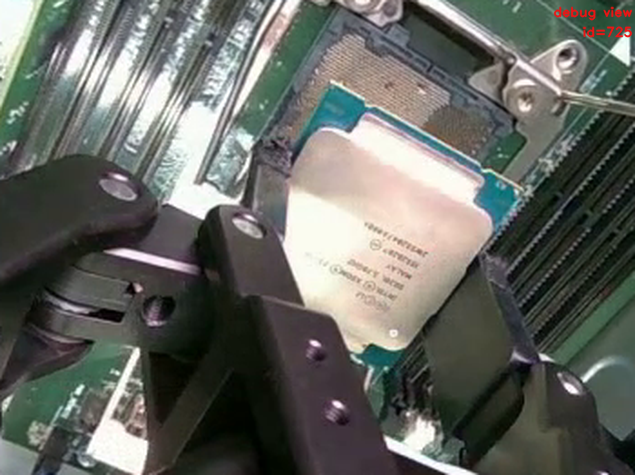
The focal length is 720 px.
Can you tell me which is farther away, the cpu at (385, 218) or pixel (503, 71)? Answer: Pixel (503, 71).
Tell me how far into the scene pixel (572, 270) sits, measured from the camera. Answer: Approx. 19.8 cm.
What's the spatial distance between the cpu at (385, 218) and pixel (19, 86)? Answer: Approx. 8.0 cm.
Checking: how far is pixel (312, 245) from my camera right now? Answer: Approx. 14.8 cm.
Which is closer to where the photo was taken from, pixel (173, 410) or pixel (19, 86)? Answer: Pixel (173, 410).
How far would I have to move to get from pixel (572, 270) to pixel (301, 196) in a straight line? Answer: Approx. 9.3 cm.
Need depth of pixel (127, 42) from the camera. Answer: Approx. 16.8 cm.
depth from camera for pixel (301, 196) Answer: Approx. 14.4 cm.
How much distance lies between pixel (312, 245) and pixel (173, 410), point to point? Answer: Approx. 5.4 cm.
